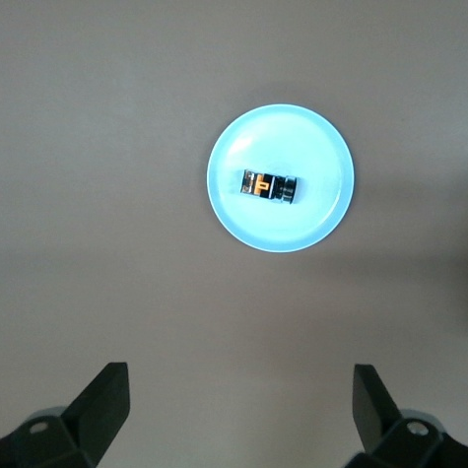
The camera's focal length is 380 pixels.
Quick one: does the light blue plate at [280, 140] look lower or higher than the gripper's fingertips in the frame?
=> Higher.
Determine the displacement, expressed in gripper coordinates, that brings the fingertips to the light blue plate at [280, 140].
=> Right by 0.029 m, then up by 0.161 m, then forward by 0.336 m.
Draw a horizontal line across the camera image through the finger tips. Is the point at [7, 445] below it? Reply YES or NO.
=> YES.
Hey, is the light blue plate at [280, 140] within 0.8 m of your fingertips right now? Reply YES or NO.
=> YES.
